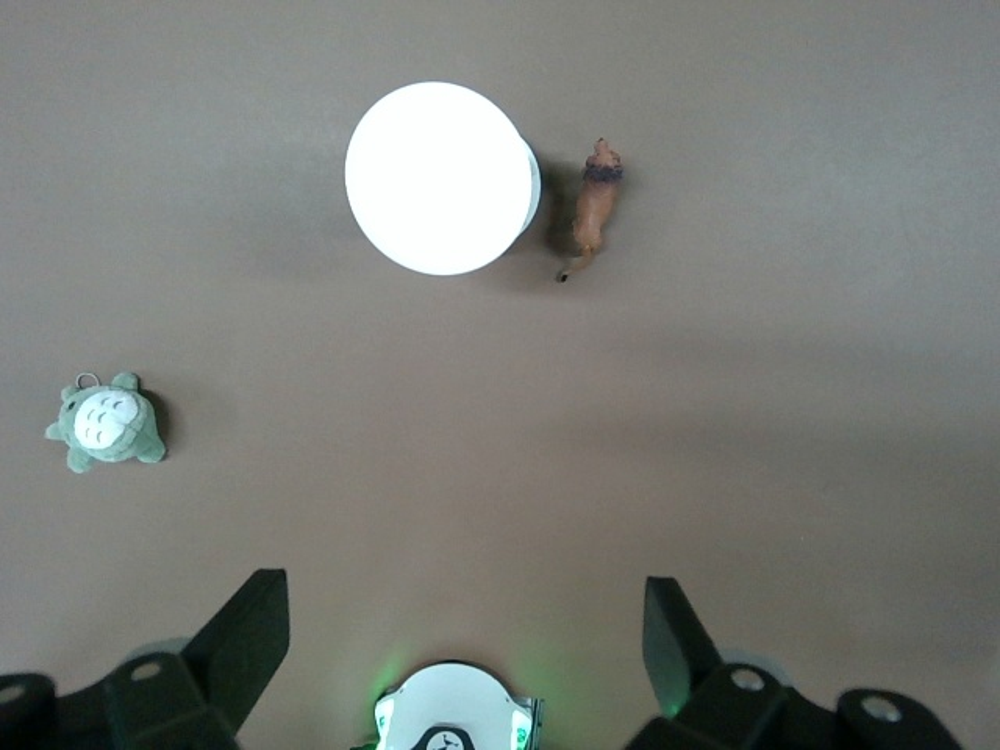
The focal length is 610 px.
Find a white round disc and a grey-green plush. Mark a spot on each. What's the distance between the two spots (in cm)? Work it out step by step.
White round disc: at (438, 175), depth ≈ 36.8 cm
Grey-green plush: at (105, 425), depth ≈ 59.5 cm
Gap across the image ≈ 39.3 cm
Depth gap = 59.5 - 36.8 = 22.7 cm
Straight-line distance = √(gap across the image² + depth gap²) = √(39.3² + 22.7²) = 45.4 cm
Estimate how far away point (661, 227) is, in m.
0.591
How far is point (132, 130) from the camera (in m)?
0.583
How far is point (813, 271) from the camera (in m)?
0.597
